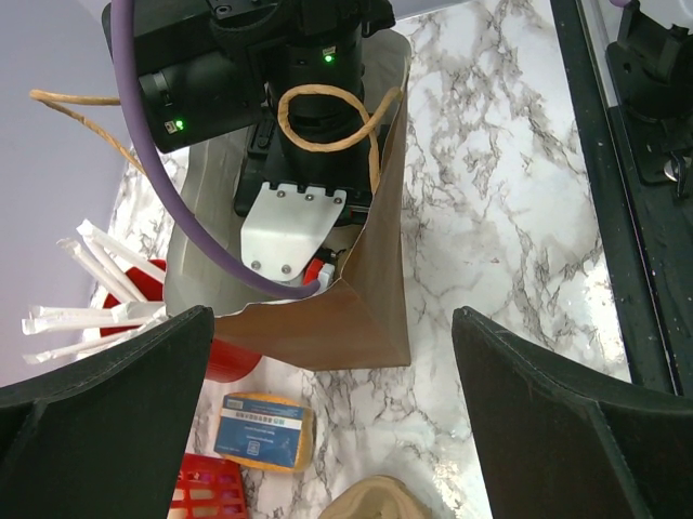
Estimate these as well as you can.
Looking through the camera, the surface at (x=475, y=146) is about 53 centimeters away.
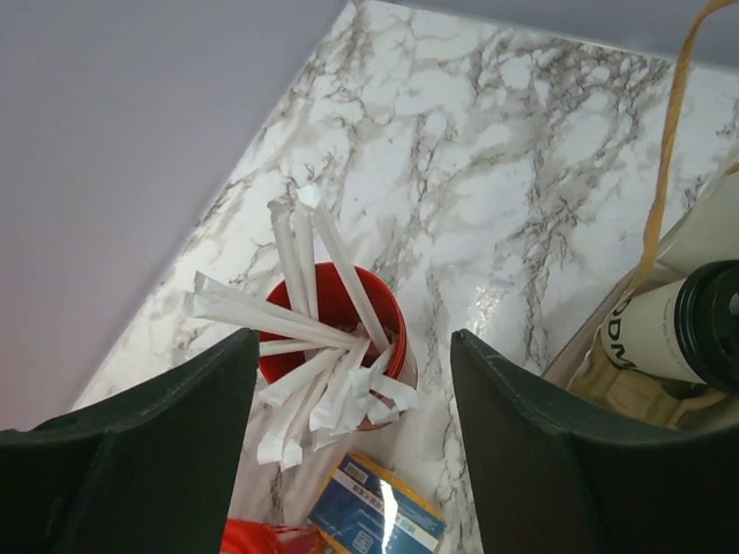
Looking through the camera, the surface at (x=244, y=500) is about 42 centimeters away.
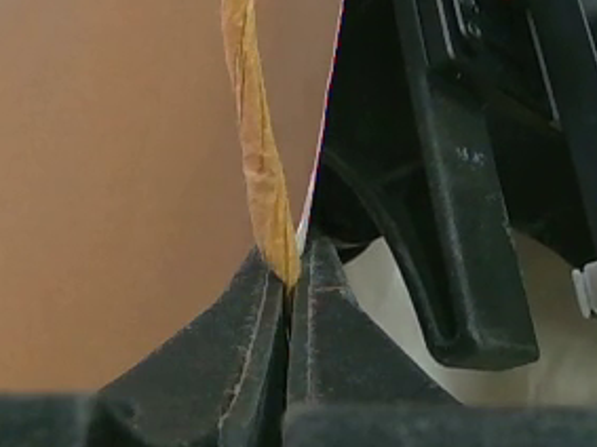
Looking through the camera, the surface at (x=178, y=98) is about 17 centimeters away.
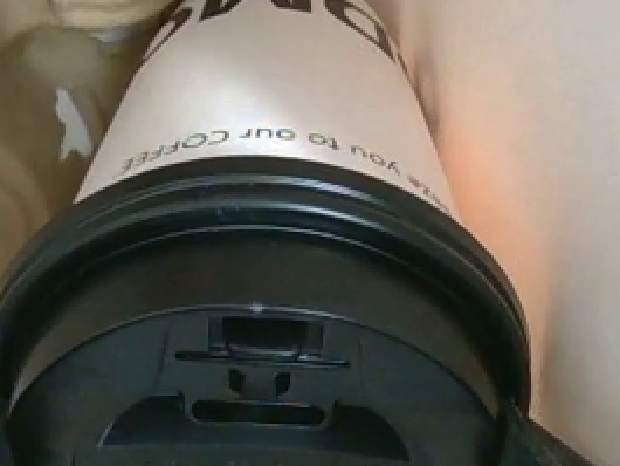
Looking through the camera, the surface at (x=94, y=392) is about 13 centimeters away.
